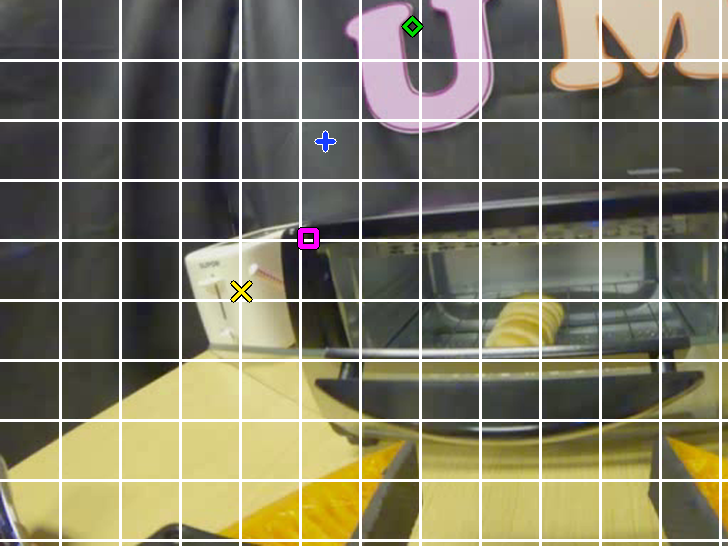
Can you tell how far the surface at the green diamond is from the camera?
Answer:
about 73.3 cm
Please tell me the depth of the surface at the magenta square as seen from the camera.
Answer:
about 30.7 cm
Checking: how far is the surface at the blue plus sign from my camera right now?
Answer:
about 87.8 cm
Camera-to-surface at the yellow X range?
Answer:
about 57.4 cm
